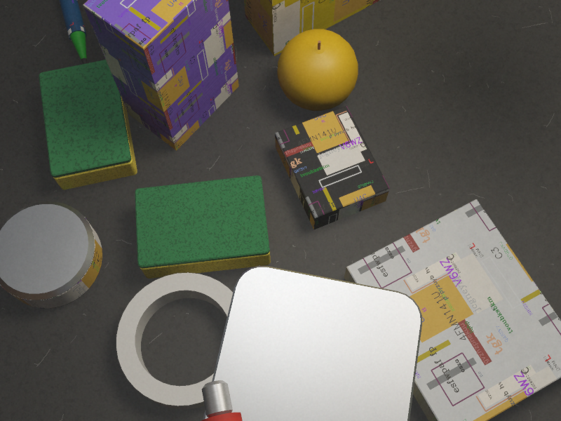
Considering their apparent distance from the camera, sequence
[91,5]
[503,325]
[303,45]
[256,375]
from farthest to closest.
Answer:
[303,45]
[503,325]
[91,5]
[256,375]

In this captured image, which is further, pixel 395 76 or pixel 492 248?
pixel 395 76

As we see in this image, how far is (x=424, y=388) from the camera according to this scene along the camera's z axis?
54.1 cm

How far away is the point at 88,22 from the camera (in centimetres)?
70.7

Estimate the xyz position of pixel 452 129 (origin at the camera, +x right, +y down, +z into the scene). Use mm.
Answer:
(158, -74, 657)

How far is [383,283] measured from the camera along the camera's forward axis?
57.2cm

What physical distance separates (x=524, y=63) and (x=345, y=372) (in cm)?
48.0

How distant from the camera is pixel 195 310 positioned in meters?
0.60

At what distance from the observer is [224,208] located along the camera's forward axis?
0.59m

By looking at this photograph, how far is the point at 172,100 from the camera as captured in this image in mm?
587

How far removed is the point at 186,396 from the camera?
54.7 cm

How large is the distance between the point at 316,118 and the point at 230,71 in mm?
89

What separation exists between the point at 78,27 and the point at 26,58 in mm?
59

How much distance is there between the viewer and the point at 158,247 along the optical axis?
0.58m

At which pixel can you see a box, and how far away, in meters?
(167, 59), 0.542 meters

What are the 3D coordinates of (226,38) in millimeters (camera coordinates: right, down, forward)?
(-45, -143, 597)

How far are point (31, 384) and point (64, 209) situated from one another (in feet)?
0.47
